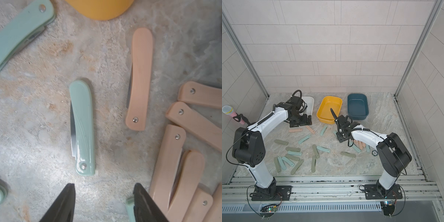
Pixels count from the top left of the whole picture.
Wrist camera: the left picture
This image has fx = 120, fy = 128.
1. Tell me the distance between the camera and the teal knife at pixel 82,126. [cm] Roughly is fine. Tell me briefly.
Approximately 14 cm.
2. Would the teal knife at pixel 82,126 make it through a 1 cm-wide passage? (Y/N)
N
